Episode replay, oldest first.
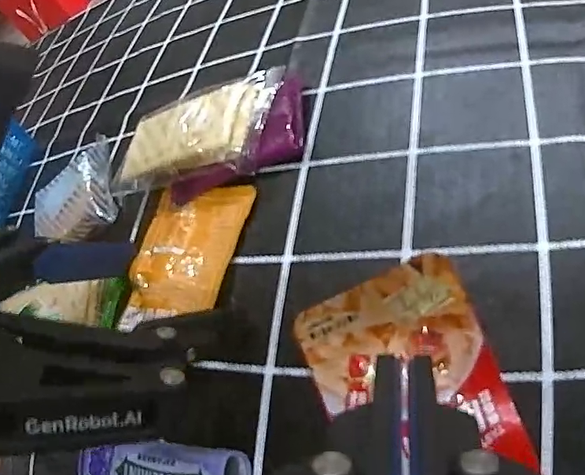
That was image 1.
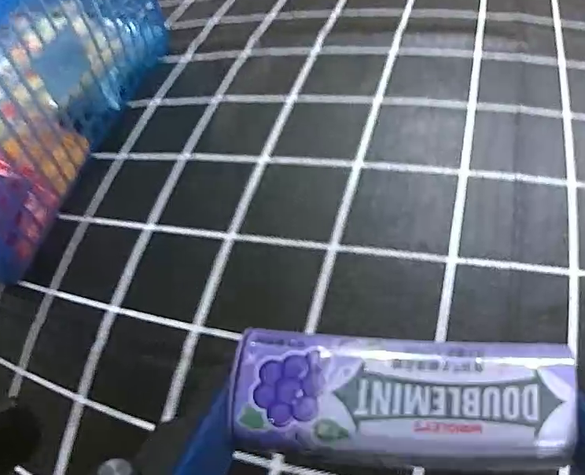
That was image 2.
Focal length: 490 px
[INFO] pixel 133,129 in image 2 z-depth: 32 centimeters.
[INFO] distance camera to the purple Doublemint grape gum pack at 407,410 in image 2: 10 centimeters.
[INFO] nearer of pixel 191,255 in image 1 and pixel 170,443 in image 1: Pixel 170,443 in image 1.
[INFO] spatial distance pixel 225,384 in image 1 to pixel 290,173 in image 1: 10 centimeters.
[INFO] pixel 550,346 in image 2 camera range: 10 centimeters.
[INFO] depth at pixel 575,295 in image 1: 14 centimeters.
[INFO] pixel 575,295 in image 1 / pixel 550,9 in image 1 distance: 16 centimeters.
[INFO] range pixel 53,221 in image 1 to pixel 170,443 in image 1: 16 centimeters.
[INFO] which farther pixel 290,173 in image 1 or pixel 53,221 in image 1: Pixel 53,221 in image 1.
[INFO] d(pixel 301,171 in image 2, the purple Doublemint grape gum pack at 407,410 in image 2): 17 centimeters.
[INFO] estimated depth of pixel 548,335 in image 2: 17 centimeters.
